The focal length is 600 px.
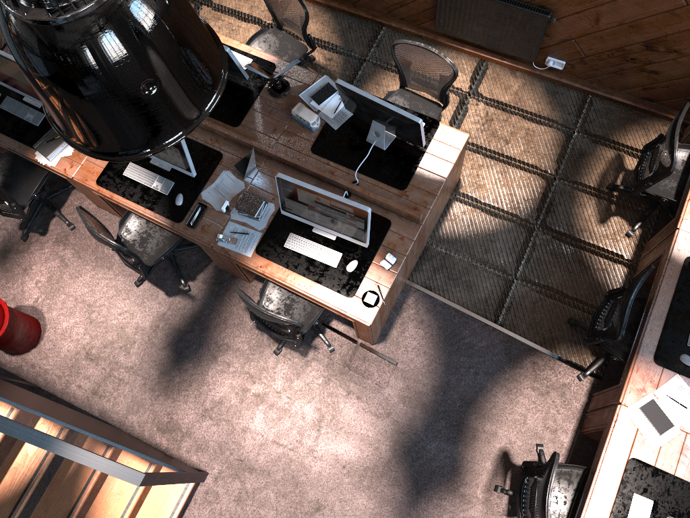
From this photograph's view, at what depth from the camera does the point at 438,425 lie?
15.5 feet

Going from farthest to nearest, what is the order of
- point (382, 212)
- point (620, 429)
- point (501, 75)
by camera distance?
1. point (501, 75)
2. point (382, 212)
3. point (620, 429)

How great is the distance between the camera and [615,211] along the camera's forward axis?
520 centimetres

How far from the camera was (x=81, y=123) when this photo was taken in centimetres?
126

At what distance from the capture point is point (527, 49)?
5409 mm

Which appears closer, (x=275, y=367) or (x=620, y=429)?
(x=620, y=429)

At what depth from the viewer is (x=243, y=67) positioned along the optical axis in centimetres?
509

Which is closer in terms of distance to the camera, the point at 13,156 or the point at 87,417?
the point at 87,417

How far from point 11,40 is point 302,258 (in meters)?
3.39

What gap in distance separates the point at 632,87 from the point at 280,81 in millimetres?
3146

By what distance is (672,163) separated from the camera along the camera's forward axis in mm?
4229

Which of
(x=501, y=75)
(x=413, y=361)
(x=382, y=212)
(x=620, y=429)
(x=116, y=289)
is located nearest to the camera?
(x=620, y=429)

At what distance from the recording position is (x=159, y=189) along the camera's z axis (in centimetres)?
477

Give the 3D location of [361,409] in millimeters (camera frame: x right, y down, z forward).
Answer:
(133, 1208, 4814)

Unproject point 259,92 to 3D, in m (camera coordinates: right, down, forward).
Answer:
(-0.72, -1.39, 5.01)

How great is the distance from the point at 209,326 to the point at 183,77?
4.07m

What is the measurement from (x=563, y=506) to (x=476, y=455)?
76 centimetres

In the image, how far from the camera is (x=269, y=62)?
5.11 metres

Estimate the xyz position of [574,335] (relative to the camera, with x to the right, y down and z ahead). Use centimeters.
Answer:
(188, 63, 489)

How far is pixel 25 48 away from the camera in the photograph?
113 cm

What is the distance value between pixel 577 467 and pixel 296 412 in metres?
2.13

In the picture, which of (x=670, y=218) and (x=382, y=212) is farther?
(x=670, y=218)

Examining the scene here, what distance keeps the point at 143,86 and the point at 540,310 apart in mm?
4336
